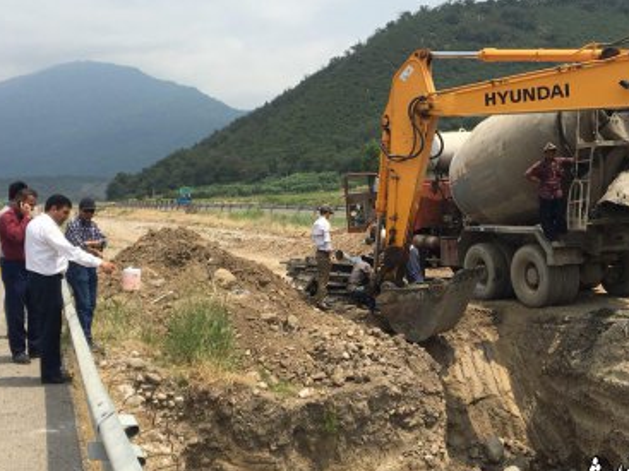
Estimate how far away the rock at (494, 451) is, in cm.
1008.6
